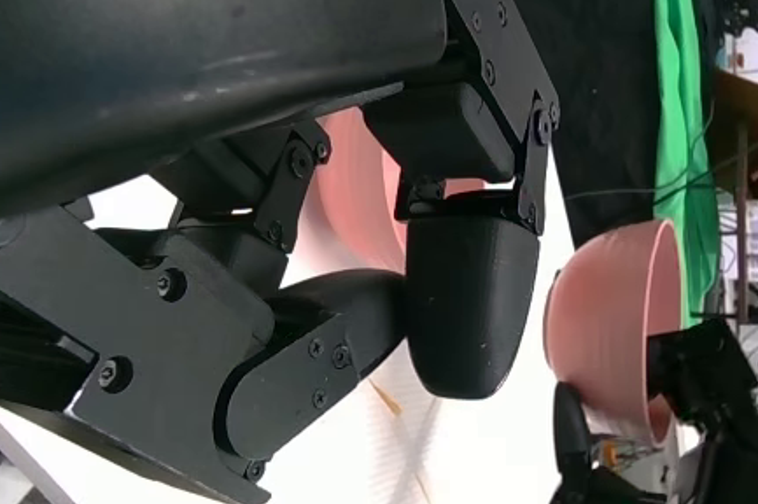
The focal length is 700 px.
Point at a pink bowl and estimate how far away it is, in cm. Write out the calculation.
Location: (618, 289)
Endpoints: (603, 416), (621, 227)
Apparent size = √((621 - 603)² + (416 - 227)²) = 190 px
Real size ≈ 9.5 cm
Distance from the camera = focal length · real size / apparent size = 700 · 9.5 / 190 = 35.0 cm
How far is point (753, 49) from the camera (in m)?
1.992
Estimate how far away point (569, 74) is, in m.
0.955
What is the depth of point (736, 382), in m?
0.301
